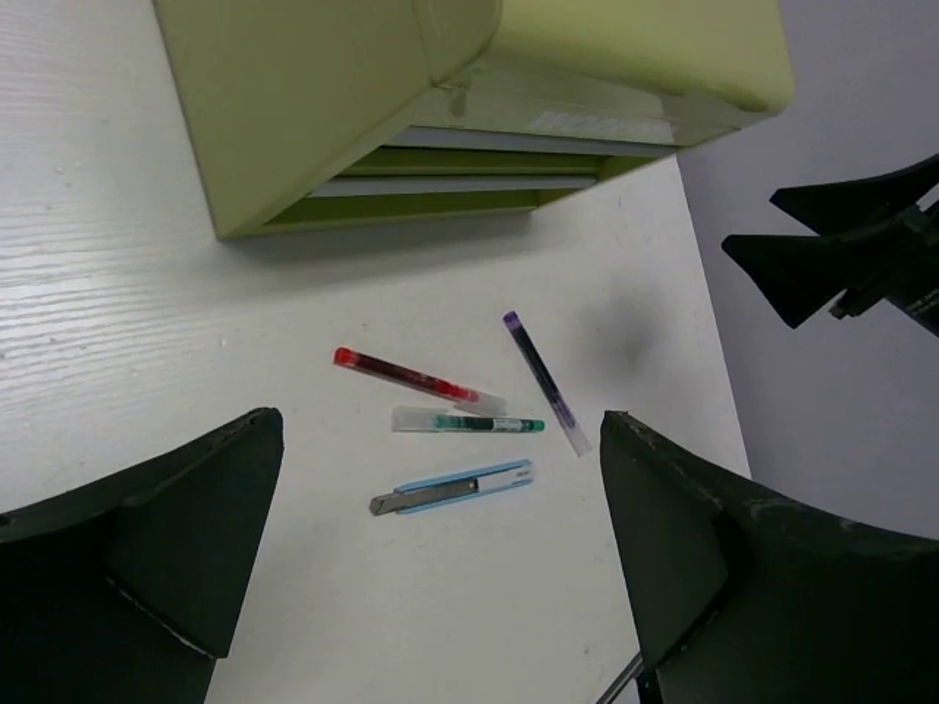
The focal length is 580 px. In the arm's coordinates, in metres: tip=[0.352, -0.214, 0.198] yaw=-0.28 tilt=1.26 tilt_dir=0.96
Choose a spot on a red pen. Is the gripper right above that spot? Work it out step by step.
Red pen: pixel (467, 399)
Spot straight below the gripper: (186, 455)
Offset right in the picture ≈ 0.185 m
Offset up in the picture ≈ 0.048 m
Picture right, in the arm's axes = (cos(yaw), sin(yaw)) = (cos(-0.28), sin(-0.28)) = (0.961, -0.276)
Picture up, in the arm's axes = (-sin(yaw), cos(yaw)) = (0.276, 0.961)
Move = offset right * picture right + offset up * picture up = 0.185 * (0.961, -0.276) + 0.048 * (0.276, 0.961) = (0.191, -0.005) m
Goal = tip + move = (0.352, -0.214) + (0.191, -0.005) = (0.543, -0.219) m
Length of the move = sqrt(0.191^2 + (-0.005)^2) = 0.191 m
Lined up (within 0.02 m)? 0.191 >= 0.02, so no
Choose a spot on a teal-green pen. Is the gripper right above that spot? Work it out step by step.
Teal-green pen: pixel (405, 418)
Spot straight below the gripper: (186, 455)
Offset right in the picture ≈ 0.132 m
Offset up in the picture ≈ 0.030 m
Picture right, in the arm's axes = (cos(yaw), sin(yaw)) = (cos(-0.28), sin(-0.28)) = (0.961, -0.276)
Picture up, in the arm's axes = (-sin(yaw), cos(yaw)) = (0.276, 0.961)
Move = offset right * picture right + offset up * picture up = 0.132 * (0.961, -0.276) + 0.030 * (0.276, 0.961) = (0.135, -0.008) m
Goal = tip + move = (0.352, -0.214) + (0.135, -0.008) = (0.487, -0.222) m
Length of the move = sqrt(0.135^2 + (-0.008)^2) = 0.135 m
Lined up (within 0.02 m)? 0.135 >= 0.02, so no
